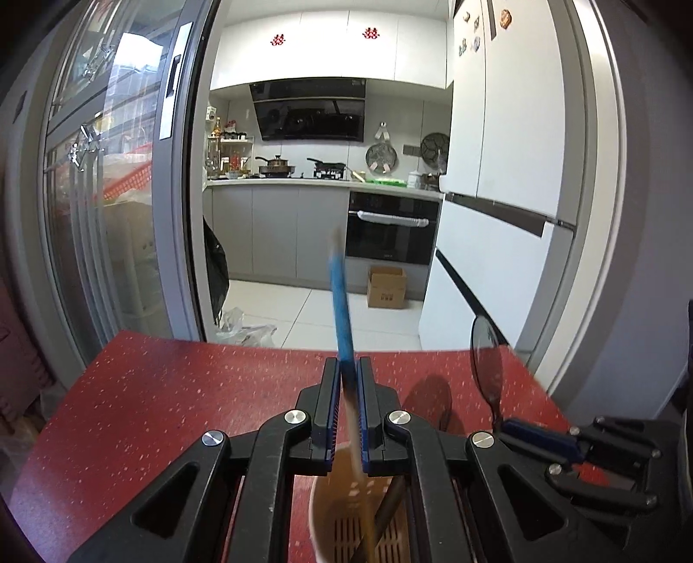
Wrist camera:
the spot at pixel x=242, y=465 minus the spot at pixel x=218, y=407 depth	-21.1 cm.
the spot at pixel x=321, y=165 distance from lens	174.4 cm.
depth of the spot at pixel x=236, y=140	178.5 cm.
